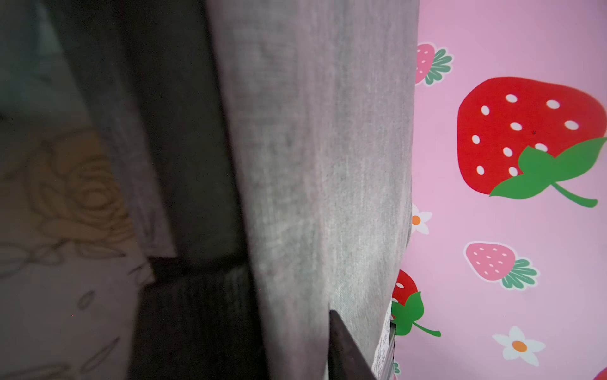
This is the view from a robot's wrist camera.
Q1. depth of pixel (x=83, y=86)
A1. That's 4.6 centimetres.

Q2. Camera-to-pixel (x=426, y=287) range?
A2. Around 44.2 centimetres.

Q3. Judging from the image, how far is pixel (x=454, y=58) from pixel (x=534, y=351)?
A3. I'd say 48.8 centimetres.

Q4. From pixel (x=83, y=86), how far is pixel (x=426, y=287)?
A4. approx 54.6 centimetres

Q5. From pixel (x=513, y=330), how far is pixel (x=363, y=331)?
A5. I'd say 41.0 centimetres.

Q6. What depth does the camera see pixel (x=454, y=58) at?
A6. Close to 37.1 centimetres.

